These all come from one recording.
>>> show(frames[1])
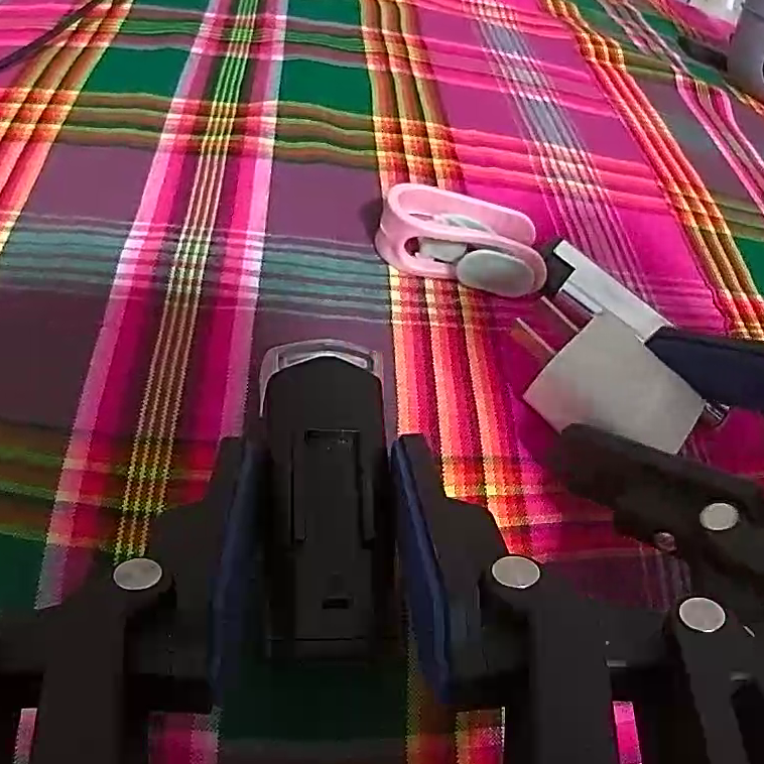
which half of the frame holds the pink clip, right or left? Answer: right
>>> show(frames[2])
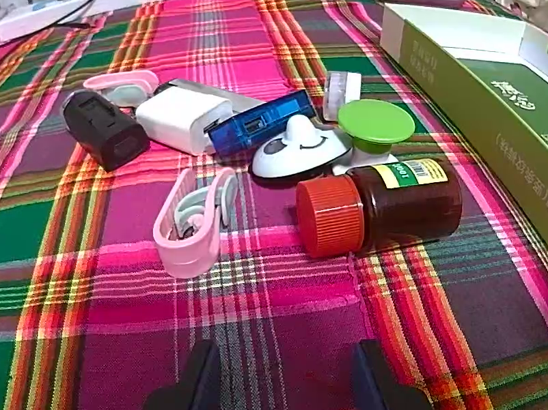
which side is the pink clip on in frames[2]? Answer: left
